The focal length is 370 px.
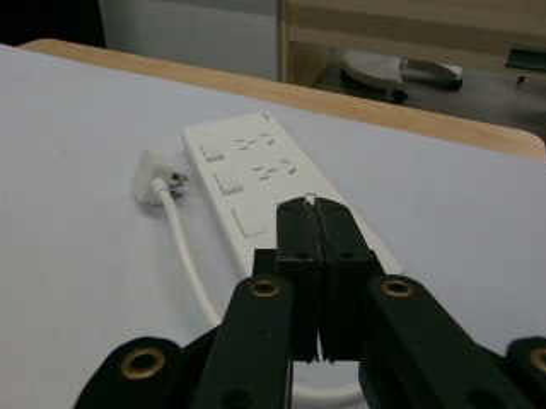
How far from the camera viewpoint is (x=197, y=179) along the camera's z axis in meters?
0.308

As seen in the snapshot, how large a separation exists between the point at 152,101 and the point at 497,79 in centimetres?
217.4

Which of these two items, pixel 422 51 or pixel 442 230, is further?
pixel 422 51

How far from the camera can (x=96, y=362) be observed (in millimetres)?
199

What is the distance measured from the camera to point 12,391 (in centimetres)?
18.8

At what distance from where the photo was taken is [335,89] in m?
1.907

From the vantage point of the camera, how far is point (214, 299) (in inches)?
8.97

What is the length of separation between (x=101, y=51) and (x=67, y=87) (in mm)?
184

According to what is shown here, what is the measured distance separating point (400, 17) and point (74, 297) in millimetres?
1399

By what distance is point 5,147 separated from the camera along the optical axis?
360 millimetres

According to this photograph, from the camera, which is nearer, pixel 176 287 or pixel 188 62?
pixel 176 287

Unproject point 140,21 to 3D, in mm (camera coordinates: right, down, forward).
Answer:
(-584, -811, 1637)

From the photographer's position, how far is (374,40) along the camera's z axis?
1.366 m

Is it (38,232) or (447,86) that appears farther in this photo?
(447,86)

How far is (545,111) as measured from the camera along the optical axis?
1.726m

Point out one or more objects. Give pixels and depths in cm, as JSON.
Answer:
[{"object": "plug", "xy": [149, 176], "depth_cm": 27.2}, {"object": "strip", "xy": [258, 171], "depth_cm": 28.4}]

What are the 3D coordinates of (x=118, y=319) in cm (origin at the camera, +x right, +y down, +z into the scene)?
(-9.0, 6.8, 21.8)

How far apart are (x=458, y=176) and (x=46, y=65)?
541 mm
